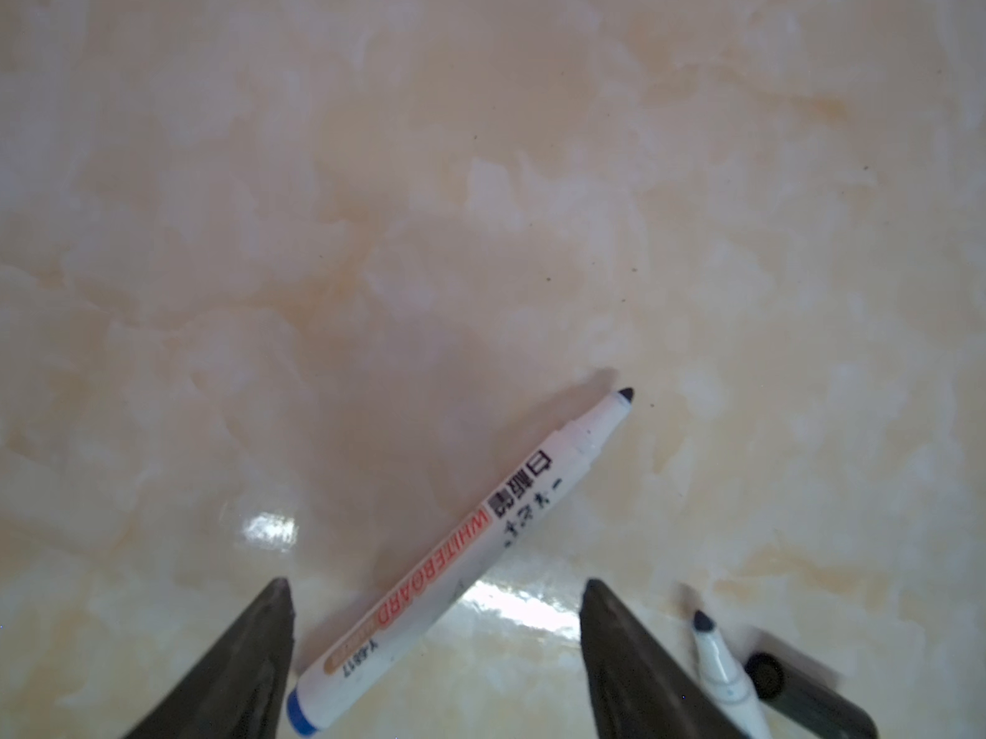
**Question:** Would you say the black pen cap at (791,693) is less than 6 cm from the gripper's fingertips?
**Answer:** Nope

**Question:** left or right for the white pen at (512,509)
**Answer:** Right

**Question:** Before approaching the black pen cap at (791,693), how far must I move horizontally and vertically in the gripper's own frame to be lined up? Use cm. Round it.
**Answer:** Right 11 cm, then down 5 cm

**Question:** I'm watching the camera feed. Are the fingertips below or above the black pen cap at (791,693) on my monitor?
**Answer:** Above

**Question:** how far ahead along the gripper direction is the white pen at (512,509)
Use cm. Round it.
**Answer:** 2 cm

